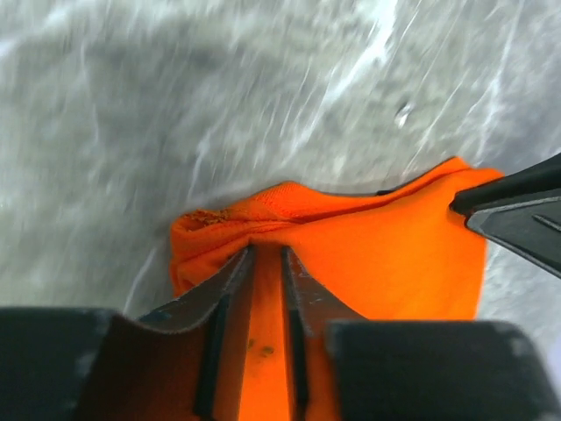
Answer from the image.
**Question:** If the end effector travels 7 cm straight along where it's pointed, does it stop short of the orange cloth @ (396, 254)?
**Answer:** no

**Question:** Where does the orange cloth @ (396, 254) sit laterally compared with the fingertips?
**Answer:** right by 0.075 m

